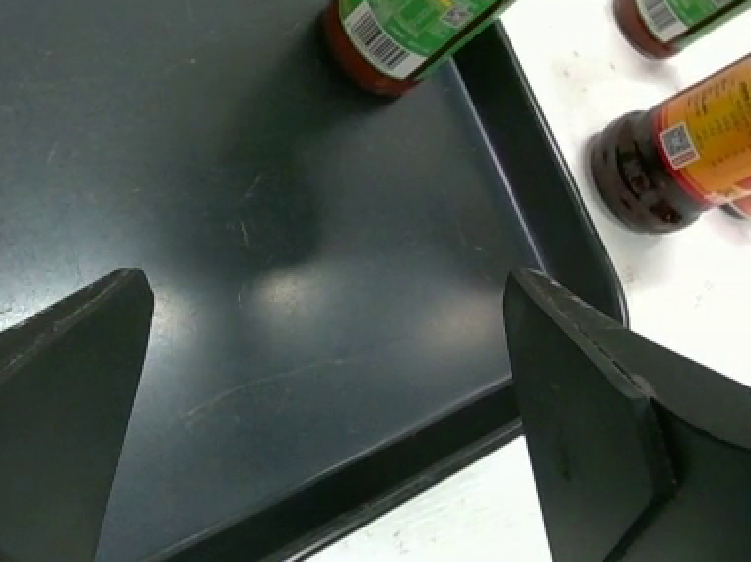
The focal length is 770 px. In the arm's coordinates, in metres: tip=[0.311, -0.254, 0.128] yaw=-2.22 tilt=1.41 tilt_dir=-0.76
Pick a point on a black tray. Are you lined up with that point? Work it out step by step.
Black tray: pixel (22, 83)
Spot straight below the gripper: (136, 407)
Gap right in the picture ≈ -0.052 m
Gap up in the picture ≈ 0.099 m
Picture right, in the arm's axes = (cos(yaw), sin(yaw)) = (cos(-2.22), sin(-2.22)) = (-0.605, -0.797)
Picture up, in the arm's axes = (-sin(yaw), cos(yaw)) = (0.797, -0.605)
Move = gap right × picture right + gap up × picture up = -0.052 × (-0.605, -0.797) + 0.099 × (0.797, -0.605) = (0.110, -0.018) m
Target = tip + move = (0.311, -0.254) + (0.110, -0.018) = (0.421, -0.272) m
Length of the move = √(0.110² + (-0.018)²) = 0.111 m
Lined up (within 0.02 m)? 0.111 ≥ 0.02, so no
